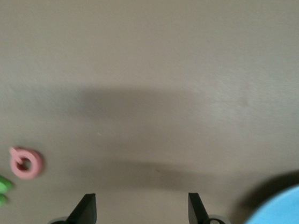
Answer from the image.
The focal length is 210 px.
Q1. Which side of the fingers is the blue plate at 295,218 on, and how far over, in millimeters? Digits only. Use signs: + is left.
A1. -154

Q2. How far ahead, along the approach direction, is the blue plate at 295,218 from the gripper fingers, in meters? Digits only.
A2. 0.04

